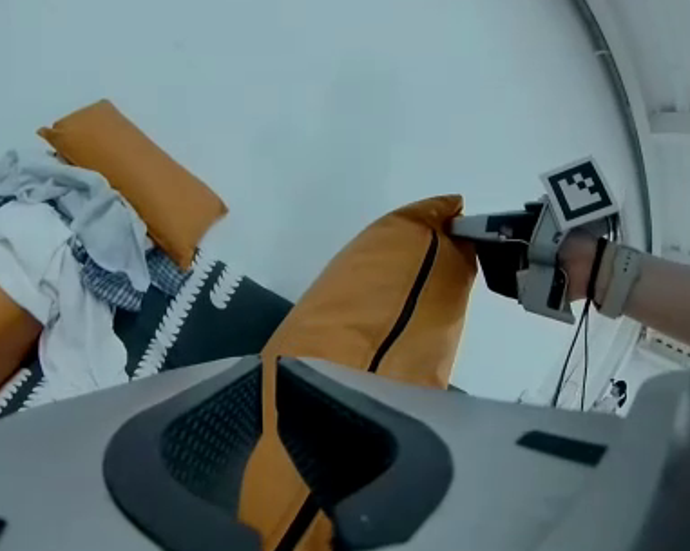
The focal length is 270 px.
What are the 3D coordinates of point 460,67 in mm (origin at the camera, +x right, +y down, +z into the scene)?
(416, -640, 738)

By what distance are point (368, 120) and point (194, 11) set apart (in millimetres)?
507

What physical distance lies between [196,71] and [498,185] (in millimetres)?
1020

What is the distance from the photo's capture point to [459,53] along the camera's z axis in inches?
28.42

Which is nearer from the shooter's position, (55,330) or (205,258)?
(55,330)

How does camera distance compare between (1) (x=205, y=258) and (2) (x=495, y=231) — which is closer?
(2) (x=495, y=231)

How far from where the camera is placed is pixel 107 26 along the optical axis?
0.959 feet

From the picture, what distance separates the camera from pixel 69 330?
288 mm

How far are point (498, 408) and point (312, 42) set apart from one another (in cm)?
75.0

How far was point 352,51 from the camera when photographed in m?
0.570

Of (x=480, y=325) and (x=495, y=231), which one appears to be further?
(x=480, y=325)

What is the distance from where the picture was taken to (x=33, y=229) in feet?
0.675

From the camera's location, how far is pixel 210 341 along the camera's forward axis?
1.720 feet

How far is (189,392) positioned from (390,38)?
88.6cm

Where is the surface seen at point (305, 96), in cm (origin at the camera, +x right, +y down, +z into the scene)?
(-7.6, -41.7, 55.4)

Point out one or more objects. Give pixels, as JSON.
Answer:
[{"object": "cushion", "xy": [375, 303]}]

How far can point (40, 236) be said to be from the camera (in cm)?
21.4

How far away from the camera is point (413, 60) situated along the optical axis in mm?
657
